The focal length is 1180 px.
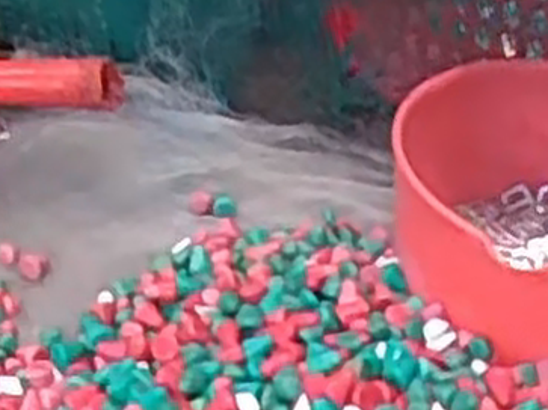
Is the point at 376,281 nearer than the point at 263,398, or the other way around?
the point at 263,398

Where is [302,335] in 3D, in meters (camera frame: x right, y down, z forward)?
(0.014, 0.064, 0.577)

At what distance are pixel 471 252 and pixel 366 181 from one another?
0.170 metres

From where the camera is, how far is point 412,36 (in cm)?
74.9

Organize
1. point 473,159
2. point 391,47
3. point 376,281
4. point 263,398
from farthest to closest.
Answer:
point 391,47, point 473,159, point 376,281, point 263,398

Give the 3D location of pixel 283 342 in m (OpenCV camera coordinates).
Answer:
(0.004, 0.067, 0.575)

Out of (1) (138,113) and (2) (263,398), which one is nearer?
(2) (263,398)

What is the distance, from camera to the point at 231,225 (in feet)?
2.260

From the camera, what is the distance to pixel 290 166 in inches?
28.36

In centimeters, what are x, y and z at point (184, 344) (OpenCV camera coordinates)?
(-4.5, 7.0, 59.3)

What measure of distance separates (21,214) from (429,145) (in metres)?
0.237

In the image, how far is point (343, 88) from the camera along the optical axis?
2.370 feet

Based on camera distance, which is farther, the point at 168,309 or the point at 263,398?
the point at 168,309

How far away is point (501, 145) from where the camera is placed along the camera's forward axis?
2.234ft

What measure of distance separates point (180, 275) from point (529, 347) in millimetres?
194

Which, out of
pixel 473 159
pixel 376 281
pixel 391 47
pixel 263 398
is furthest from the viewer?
pixel 391 47

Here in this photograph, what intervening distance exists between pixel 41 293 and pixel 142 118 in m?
0.134

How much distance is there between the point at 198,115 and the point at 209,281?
0.440 ft

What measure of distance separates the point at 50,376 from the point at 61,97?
0.166 metres

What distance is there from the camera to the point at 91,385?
0.585 m

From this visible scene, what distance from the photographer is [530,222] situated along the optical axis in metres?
0.693

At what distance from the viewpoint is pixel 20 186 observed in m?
0.705

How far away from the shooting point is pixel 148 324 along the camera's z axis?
0.618 m
